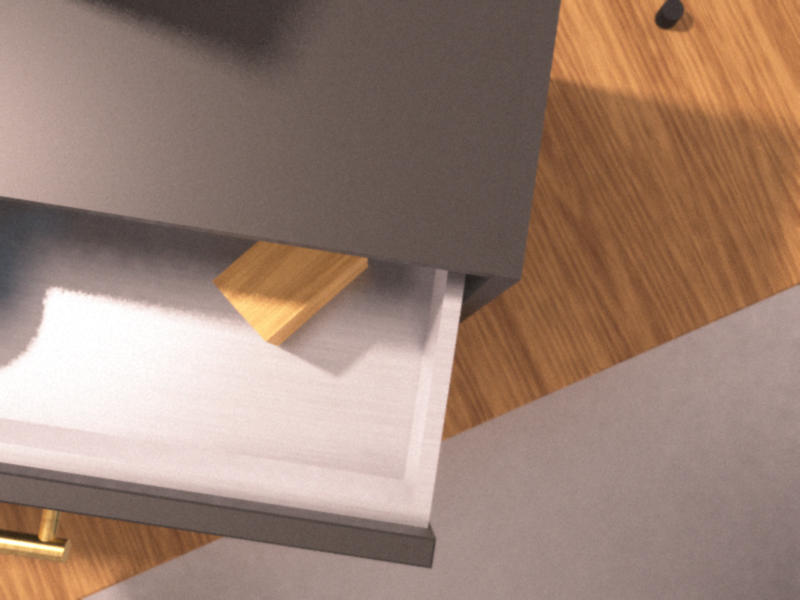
Operator: Depth-wise, the cap at pixel [669, 14] or the block at pixel [285, 285]: which comes first?
Robot: block
Operator: At what distance from the camera does the surface at [190, 517] appear? Give it in centimeters. No need to be exact.
Robot: 37
Operator: For this image, determine the depth of the surface at [98, 228]. Give it in centimeters. No need to be exact.
Robot: 51
Operator: Please give distance of the cap at pixel [669, 14] from the block at pixel [285, 285]. Give it in centimeters. No need to be exact.
Robot: 41
